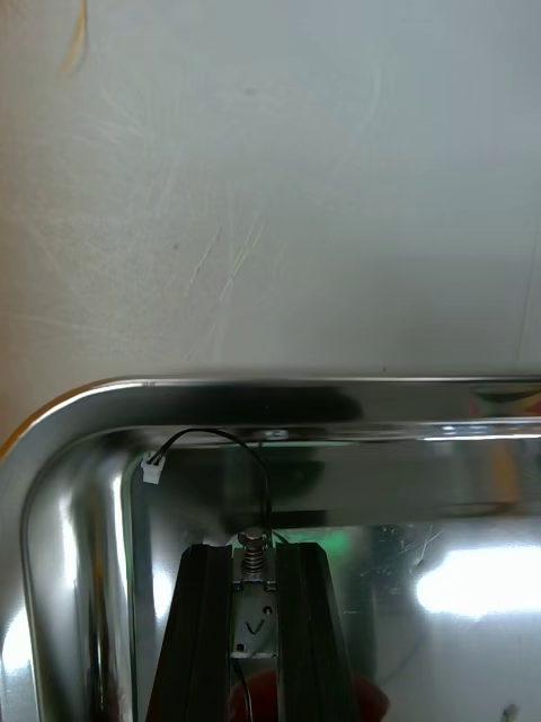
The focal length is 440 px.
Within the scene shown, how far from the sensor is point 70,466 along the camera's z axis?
0.11 metres

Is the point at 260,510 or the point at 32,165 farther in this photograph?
the point at 260,510

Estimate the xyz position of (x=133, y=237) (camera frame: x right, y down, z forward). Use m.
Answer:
(-0.035, -0.031, 0.122)

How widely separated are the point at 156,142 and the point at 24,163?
0.115 feet

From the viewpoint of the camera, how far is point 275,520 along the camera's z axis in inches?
5.56

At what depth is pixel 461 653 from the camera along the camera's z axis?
0.16 m

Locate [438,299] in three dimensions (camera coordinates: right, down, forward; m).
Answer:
(0.055, -0.015, 0.134)

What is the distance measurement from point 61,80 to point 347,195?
81 mm

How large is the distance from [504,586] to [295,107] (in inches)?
6.81

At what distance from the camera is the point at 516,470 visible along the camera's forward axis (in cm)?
14.7

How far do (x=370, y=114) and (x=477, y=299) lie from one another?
63mm

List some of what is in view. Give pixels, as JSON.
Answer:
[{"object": "black cable", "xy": [266, 476]}]

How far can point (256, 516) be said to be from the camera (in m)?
0.14

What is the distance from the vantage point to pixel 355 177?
12.5 centimetres

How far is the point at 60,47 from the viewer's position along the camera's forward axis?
0.366ft

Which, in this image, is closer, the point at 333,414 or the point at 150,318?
the point at 333,414

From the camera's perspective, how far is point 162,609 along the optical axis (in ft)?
0.47
